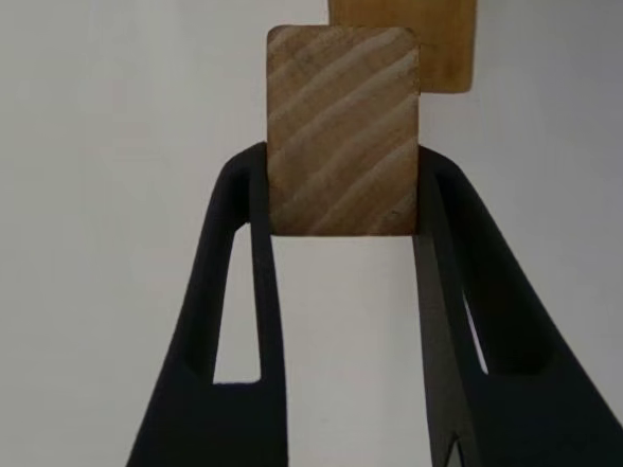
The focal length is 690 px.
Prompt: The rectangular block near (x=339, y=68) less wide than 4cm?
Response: yes

